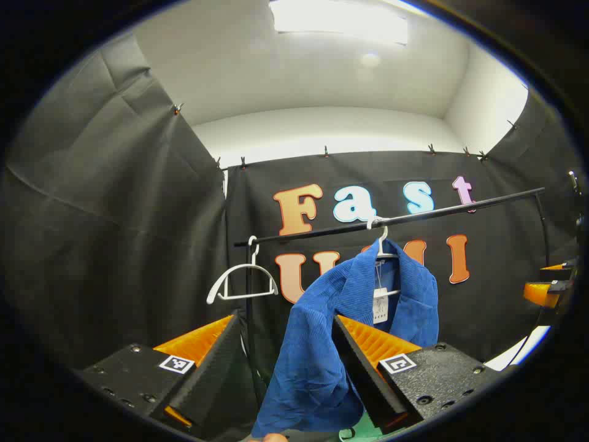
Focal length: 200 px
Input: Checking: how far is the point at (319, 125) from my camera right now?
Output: I'd estimate 78.7 inches.
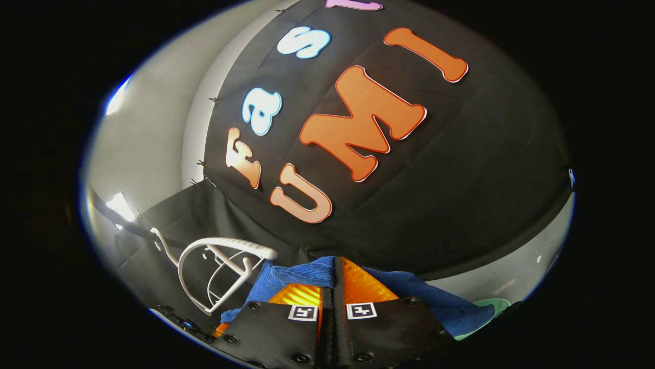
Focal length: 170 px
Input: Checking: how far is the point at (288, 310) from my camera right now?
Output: I'd estimate 2.4 inches.
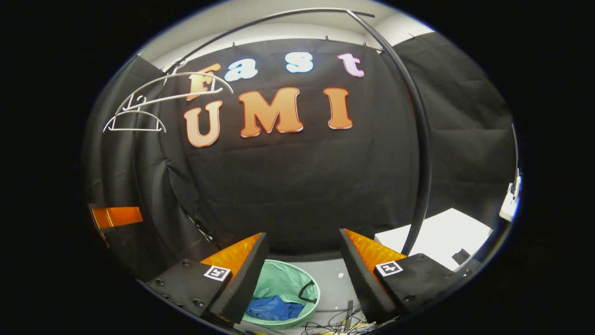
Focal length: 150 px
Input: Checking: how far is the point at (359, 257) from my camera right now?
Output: I'd estimate 3.5 inches.
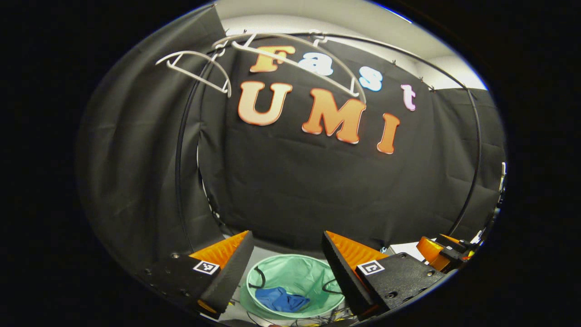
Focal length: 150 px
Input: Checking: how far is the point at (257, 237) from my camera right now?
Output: I'd estimate 39.1 inches.
